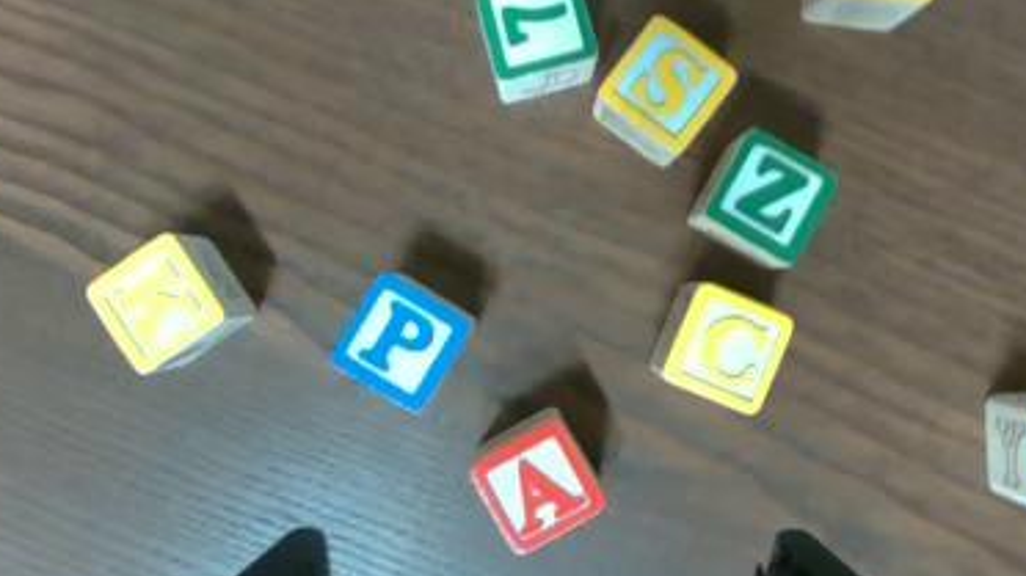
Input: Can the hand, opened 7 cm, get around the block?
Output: Yes.
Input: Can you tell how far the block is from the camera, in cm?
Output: 25.2
